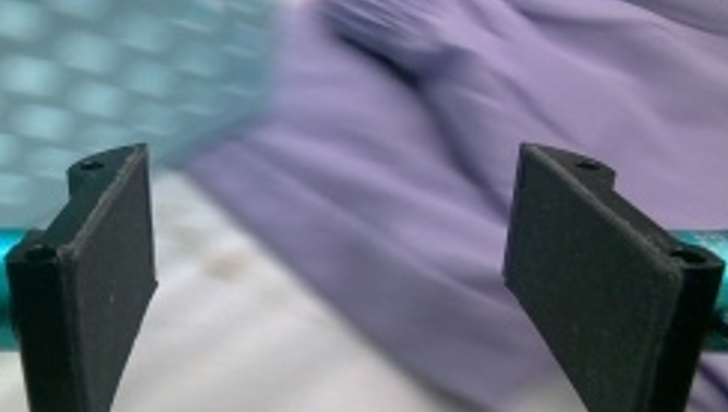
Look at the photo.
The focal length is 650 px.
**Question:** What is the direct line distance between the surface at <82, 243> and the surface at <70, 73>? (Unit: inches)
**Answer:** 3.9 inches

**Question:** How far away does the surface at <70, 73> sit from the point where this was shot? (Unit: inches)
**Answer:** 6.0 inches

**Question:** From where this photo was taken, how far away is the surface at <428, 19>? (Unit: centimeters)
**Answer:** 22.0 centimeters

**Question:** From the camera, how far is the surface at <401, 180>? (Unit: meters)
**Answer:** 0.193 meters

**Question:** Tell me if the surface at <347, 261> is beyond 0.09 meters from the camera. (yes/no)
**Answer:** Yes

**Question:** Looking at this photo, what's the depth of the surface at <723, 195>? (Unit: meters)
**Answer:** 0.223 meters

